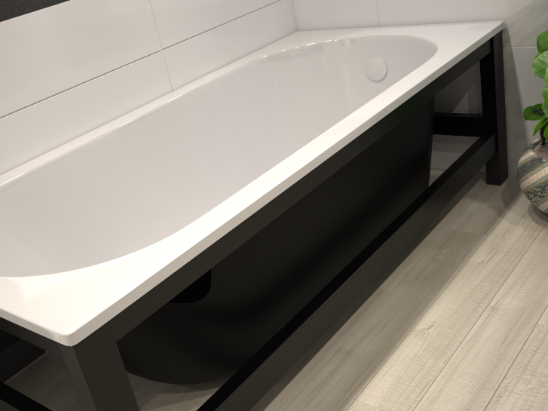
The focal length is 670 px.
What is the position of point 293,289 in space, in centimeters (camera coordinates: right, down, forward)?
(6, 25, 198)

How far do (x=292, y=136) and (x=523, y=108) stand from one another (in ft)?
3.21

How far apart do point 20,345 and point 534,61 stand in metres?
2.04

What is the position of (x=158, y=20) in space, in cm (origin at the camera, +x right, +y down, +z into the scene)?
(-45, -72, 258)

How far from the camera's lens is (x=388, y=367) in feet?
6.53

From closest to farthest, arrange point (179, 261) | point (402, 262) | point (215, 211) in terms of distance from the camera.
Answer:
point (179, 261) → point (215, 211) → point (402, 262)

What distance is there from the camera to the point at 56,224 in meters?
2.19

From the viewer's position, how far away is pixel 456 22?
2.80m

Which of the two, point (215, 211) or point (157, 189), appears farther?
point (157, 189)

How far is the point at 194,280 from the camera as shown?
1476 mm

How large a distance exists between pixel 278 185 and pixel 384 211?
0.81 m

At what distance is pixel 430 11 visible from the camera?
2850mm

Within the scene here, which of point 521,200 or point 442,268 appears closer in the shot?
point 442,268

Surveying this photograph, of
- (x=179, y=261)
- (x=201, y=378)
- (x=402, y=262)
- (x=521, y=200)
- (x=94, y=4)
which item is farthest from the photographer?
(x=521, y=200)

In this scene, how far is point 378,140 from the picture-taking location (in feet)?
7.21

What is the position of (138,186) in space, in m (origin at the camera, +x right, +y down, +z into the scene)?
(-0.50, -0.07, 2.45)

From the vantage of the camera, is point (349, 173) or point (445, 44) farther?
point (445, 44)

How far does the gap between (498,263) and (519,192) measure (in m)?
0.56

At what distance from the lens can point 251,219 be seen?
161 centimetres

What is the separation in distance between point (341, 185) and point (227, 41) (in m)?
1.14

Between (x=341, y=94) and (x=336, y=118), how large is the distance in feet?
0.37

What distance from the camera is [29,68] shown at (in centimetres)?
216

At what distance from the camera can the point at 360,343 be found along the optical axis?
211 cm
